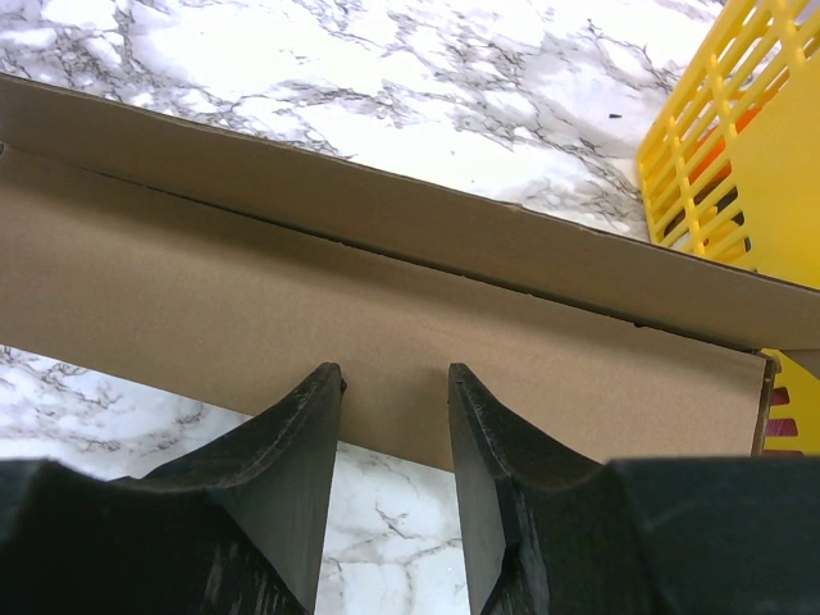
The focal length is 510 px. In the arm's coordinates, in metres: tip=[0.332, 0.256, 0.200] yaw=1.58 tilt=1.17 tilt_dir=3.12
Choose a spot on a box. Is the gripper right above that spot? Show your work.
Box: pixel (195, 262)
Spot straight below the gripper: (392, 380)
Offset right in the picture ≈ -0.063 m
Offset up in the picture ≈ 0.037 m
Picture right, in the arm's axes = (cos(yaw), sin(yaw)) = (cos(1.58), sin(1.58)) = (-0.009, 1.000)
Picture up, in the arm's axes = (-sin(yaw), cos(yaw)) = (-1.000, -0.009)
Move = offset right × picture right + offset up × picture up = -0.063 × (-0.009, 1.000) + 0.037 × (-1.000, -0.009) = (-0.036, -0.063) m
New position = tip + move = (0.332, 0.256) + (-0.036, -0.063) = (0.296, 0.193) m
Distance to move = √((-0.036)² + (-0.063)²) = 0.073 m
Lined up (within 0.02 m)? 0.073 ≥ 0.02, so no
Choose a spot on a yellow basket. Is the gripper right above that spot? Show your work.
Yellow basket: pixel (730, 150)
Spot straight below the gripper: (392, 380)
Offset right in the picture ≈ 0.181 m
Offset up in the picture ≈ 0.133 m
Picture right, in the arm's axes = (cos(yaw), sin(yaw)) = (cos(1.58), sin(1.58)) = (-0.009, 1.000)
Picture up, in the arm's axes = (-sin(yaw), cos(yaw)) = (-1.000, -0.009)
Move = offset right × picture right + offset up × picture up = 0.181 × (-0.009, 1.000) + 0.133 × (-1.000, -0.009) = (-0.135, 0.180) m
New position = tip + move = (0.332, 0.256) + (-0.135, 0.180) = (0.197, 0.436) m
Distance to move = √((-0.135)² + 0.180²) = 0.225 m
Lined up (within 0.02 m)? 0.225 ≥ 0.02, so no
